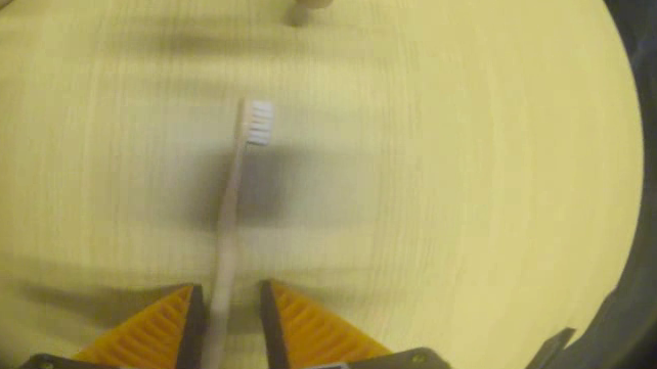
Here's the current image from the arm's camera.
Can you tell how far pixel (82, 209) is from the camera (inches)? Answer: Pixel (82, 209) sits about 4.8 in away.
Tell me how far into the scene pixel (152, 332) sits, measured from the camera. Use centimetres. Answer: I'd estimate 9.3 cm.
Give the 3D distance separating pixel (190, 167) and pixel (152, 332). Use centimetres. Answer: Approximately 8.3 cm.
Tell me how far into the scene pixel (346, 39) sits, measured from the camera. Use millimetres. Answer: Pixel (346, 39) sits about 158 mm away.
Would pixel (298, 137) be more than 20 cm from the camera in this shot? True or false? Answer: false
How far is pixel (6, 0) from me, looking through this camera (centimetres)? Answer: Depth: 9.2 cm.
